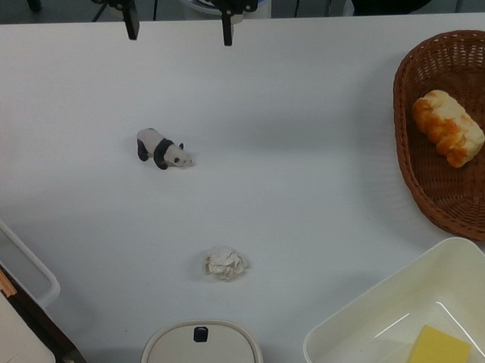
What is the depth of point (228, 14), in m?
0.62
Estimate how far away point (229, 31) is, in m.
0.65
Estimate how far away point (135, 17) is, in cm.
65.4
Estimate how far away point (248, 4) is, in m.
0.61
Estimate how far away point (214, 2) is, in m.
0.61
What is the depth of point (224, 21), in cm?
63.3
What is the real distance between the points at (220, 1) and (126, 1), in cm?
8.6
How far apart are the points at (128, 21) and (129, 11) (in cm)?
1.2
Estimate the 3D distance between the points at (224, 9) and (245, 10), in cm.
1.9
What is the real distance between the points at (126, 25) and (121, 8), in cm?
2.9
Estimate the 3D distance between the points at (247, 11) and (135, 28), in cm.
11.6
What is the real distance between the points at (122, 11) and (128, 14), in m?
0.007
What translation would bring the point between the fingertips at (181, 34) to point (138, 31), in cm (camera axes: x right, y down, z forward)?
-4.2, -0.3, -0.1
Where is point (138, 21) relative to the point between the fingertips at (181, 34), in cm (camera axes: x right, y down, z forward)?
-4.2, -1.1, -0.4
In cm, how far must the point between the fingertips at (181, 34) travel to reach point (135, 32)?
4.4
